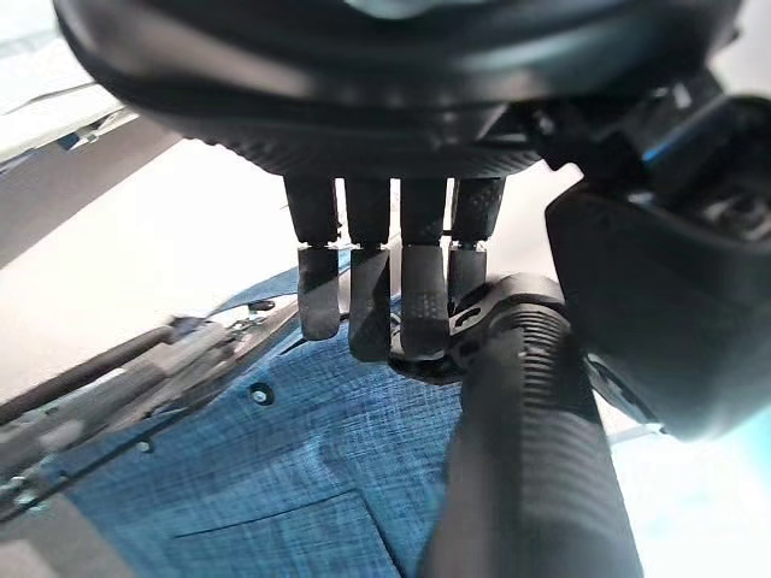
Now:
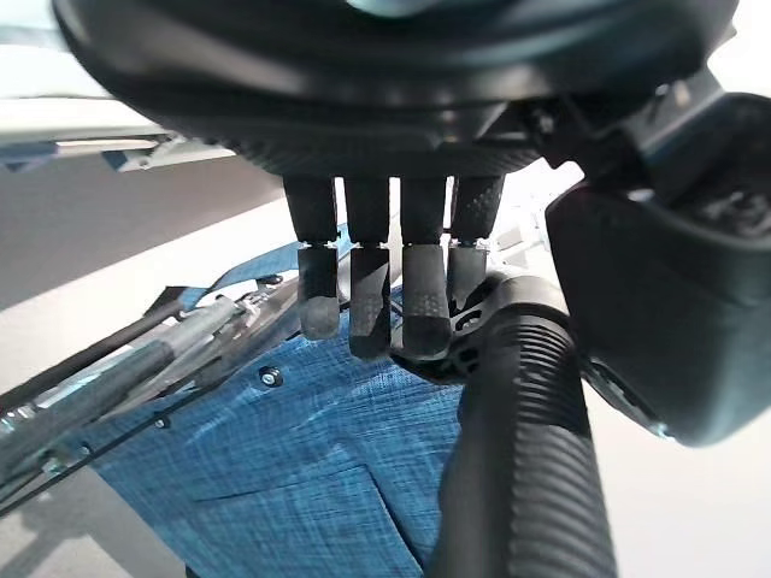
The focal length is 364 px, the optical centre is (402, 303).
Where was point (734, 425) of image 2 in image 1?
on the gripper
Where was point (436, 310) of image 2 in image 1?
moved
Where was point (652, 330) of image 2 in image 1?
on the gripper
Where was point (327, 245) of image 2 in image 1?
on the gripper
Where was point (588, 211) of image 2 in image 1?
on the gripper
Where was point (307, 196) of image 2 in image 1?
on the gripper
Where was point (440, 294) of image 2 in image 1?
moved
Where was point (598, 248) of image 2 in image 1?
on the gripper
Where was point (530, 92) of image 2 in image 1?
on the gripper
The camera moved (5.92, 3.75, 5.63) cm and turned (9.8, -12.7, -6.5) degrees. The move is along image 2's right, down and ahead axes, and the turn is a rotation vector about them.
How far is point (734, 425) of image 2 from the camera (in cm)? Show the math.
Match in image 1: it moves with the camera, so can't triangulate
Depth by eye ≈ 6.2 cm
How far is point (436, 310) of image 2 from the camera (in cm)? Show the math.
Match in image 1: it moved, so can't triangulate
Depth by eye ≈ 11.5 cm
